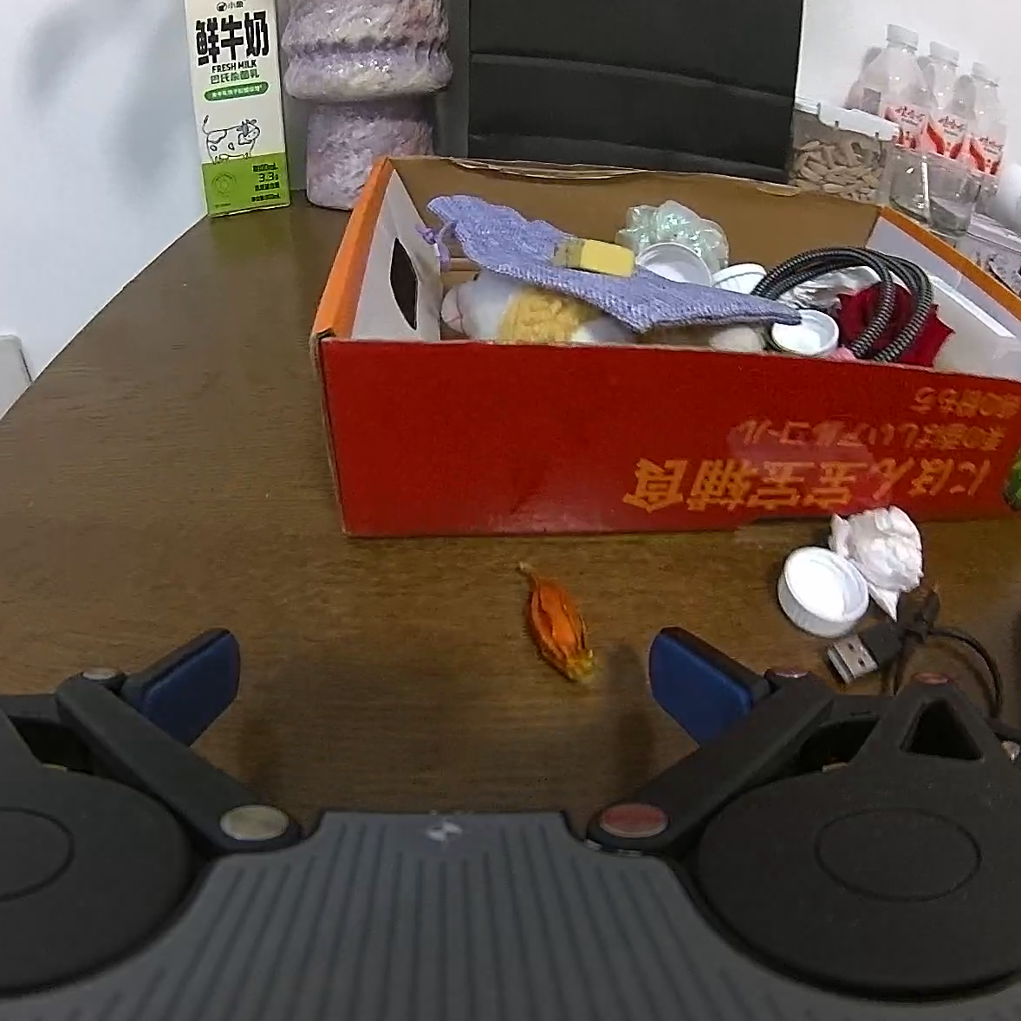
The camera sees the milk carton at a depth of 17.1 inches.
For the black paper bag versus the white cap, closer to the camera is the white cap.
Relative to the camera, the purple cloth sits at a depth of 8.2 inches.
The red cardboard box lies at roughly 7.1 inches from the camera.
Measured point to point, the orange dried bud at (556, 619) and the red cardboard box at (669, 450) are 2.3 inches apart.
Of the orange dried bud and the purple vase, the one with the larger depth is the purple vase.
